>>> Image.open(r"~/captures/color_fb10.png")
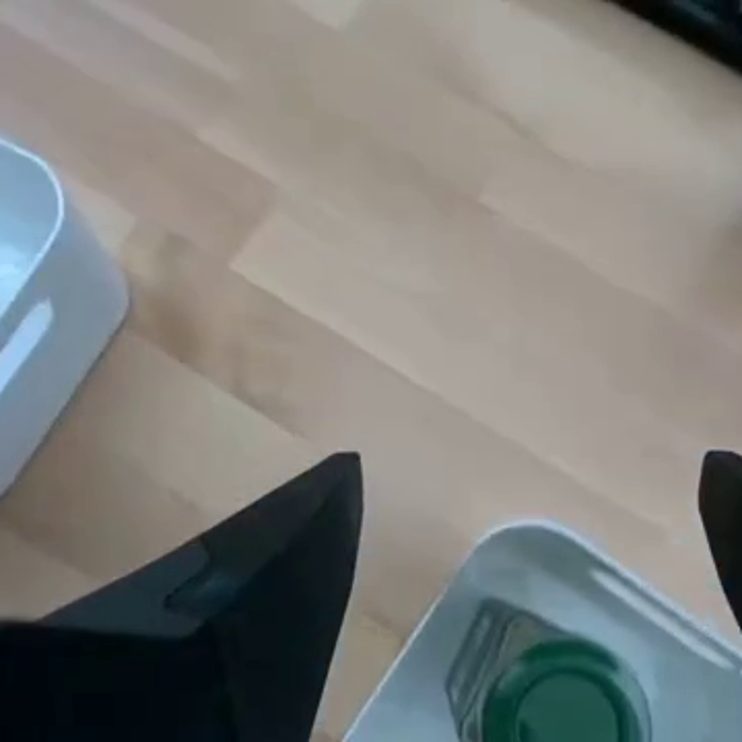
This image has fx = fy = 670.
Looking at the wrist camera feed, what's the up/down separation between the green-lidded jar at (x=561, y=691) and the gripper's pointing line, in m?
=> 0.100 metres down
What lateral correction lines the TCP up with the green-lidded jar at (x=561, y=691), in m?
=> 0.015 metres to the right
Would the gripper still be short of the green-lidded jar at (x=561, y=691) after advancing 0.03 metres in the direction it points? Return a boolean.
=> true
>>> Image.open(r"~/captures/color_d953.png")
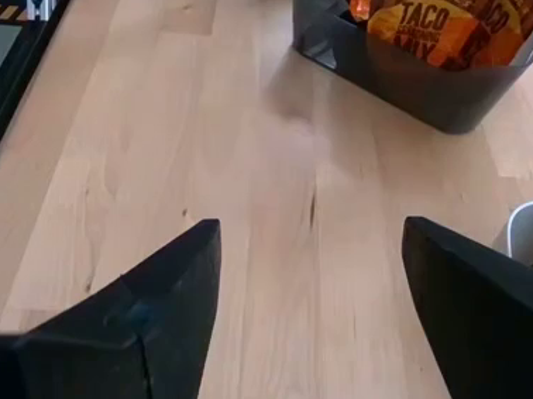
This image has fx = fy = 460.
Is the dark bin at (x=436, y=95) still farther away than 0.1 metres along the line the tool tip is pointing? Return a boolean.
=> true
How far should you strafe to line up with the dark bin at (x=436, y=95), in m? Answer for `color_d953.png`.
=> 0.121 metres to the right
